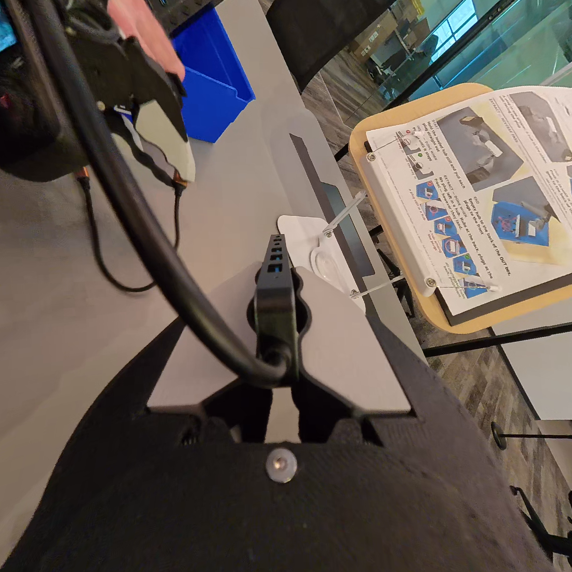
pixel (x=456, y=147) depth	37.9 centimetres
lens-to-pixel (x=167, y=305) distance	27.9 centimetres
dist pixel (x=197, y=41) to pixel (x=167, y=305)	43.3 centimetres
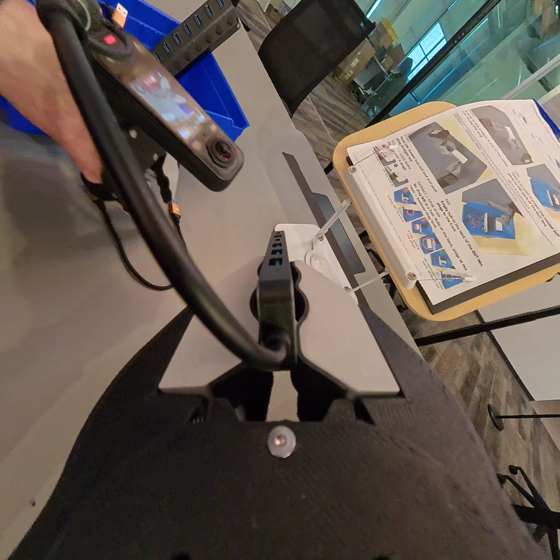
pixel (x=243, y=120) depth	39.1 centimetres
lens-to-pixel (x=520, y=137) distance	40.3 centimetres
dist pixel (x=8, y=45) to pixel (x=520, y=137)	64.2 centimetres
